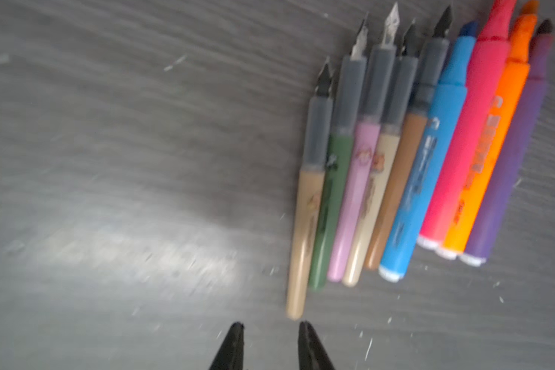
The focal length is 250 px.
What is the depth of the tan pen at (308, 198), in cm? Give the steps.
True size ≈ 12.7 cm
Opposite edges: (292, 318), (328, 59)
Size in the image = √((328 − 292)² + (318 − 59)²) = 261 px
Distance = focal length × true size ÷ size in the image = 250 × 12.7 ÷ 261 = 12.2 cm
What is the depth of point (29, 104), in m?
0.095
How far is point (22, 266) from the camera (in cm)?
11.2
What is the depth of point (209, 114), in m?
0.109
